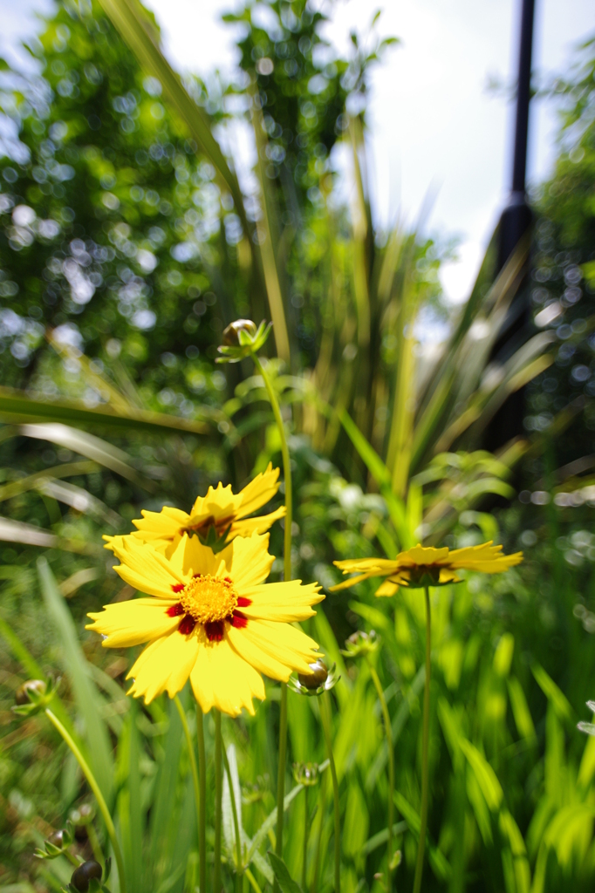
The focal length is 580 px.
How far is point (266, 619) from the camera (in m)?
0.121
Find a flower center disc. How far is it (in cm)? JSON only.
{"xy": [209, 598], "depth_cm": 11.9}
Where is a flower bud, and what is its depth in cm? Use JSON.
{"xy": [242, 340], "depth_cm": 14.0}
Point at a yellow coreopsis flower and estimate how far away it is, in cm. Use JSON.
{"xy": [209, 621], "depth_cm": 12.0}
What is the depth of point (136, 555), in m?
0.119
